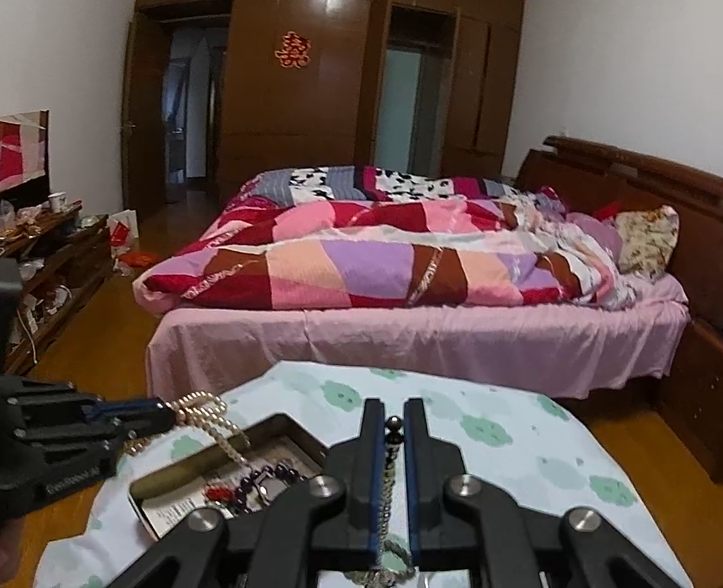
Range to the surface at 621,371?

approx. 1.19m

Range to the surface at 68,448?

approx. 0.14m

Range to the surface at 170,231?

approx. 3.08m

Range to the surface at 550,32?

approx. 2.48m

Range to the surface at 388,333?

approx. 1.01m

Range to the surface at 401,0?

approx. 2.69m

